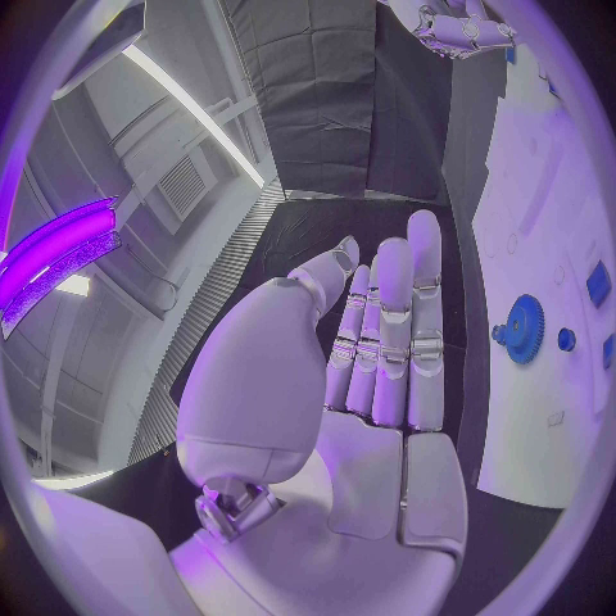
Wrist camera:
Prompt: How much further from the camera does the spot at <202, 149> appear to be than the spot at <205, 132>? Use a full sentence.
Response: The depth offset of the spot at <202, 149> relative to the spot at <205, 132> is 0.8 feet.

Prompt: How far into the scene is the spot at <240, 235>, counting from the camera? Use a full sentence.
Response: The image puts the spot at <240, 235> at a depth of 4.4 feet.

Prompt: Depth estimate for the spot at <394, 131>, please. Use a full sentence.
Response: The spot at <394, 131> lies at roughly 2.4 feet from the camera.

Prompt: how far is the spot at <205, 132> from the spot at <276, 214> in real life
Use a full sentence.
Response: A straight line from the spot at <276, 214> to the spot at <205, 132> would be 3.1 feet long.

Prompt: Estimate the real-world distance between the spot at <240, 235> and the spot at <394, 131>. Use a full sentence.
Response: The spot at <240, 235> and the spot at <394, 131> are 4.1 feet apart.

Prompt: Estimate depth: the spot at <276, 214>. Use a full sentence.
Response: From the lens, the spot at <276, 214> is about 4.4 feet away.

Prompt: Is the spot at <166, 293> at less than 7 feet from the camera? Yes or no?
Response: Yes.

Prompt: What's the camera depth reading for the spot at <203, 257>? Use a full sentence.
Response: The distance from the camera to the spot at <203, 257> is 4.2 feet.

